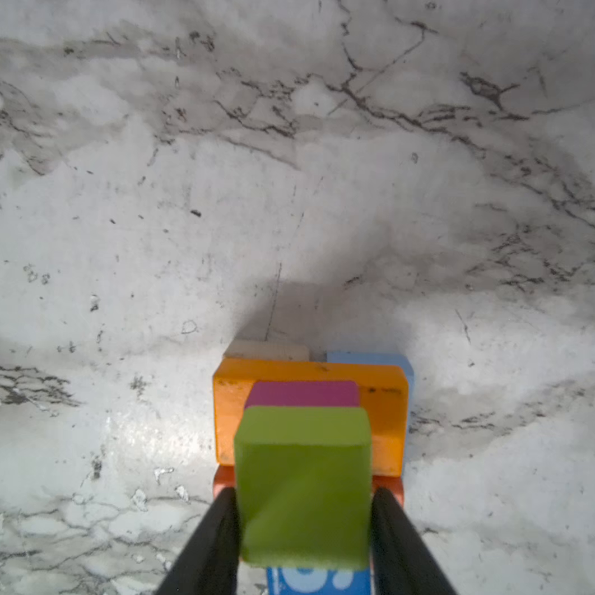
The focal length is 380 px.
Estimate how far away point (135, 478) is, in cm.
15.5
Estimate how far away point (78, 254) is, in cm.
13.5
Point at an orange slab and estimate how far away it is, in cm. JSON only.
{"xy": [380, 380], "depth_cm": 11.2}
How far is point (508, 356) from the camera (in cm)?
13.4
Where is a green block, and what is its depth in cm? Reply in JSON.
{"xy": [302, 450], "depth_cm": 8.0}
